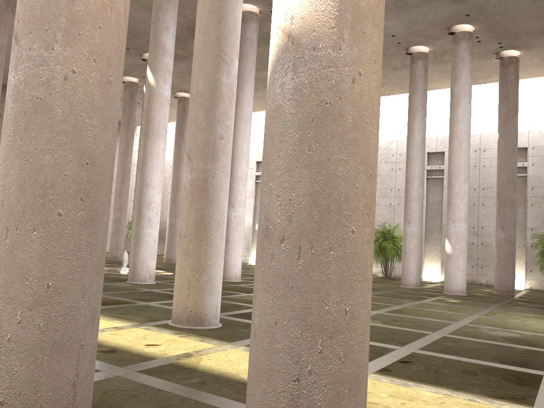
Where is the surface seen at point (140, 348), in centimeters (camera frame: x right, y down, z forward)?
(-165, 182, 592)

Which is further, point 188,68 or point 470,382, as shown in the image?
point 188,68

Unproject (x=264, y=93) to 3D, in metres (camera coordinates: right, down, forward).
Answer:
(-0.47, -6.67, 28.52)

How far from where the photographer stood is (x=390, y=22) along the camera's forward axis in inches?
735

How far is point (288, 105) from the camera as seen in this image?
3012 millimetres

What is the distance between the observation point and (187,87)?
28366 millimetres

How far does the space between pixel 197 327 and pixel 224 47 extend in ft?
15.3

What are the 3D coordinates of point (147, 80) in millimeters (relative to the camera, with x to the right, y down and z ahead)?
(-3926, -3893, 14848)

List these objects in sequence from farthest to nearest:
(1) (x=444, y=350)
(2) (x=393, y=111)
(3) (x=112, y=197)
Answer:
(3) (x=112, y=197)
(2) (x=393, y=111)
(1) (x=444, y=350)

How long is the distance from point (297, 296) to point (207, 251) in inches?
196

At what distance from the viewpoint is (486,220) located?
25263mm

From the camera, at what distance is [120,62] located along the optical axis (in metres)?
3.66

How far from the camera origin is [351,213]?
291 cm

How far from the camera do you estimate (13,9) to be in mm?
19659

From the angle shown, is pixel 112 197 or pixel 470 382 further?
pixel 112 197

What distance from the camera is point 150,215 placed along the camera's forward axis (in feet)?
47.2

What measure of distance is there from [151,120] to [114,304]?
6821 mm

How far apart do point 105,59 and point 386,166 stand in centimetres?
2651

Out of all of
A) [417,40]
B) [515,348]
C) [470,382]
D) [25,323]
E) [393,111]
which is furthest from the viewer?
[393,111]

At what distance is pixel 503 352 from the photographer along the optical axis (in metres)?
7.21

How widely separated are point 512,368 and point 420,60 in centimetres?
1715

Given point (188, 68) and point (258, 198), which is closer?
point (188, 68)

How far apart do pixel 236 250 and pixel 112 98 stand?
45.9 ft
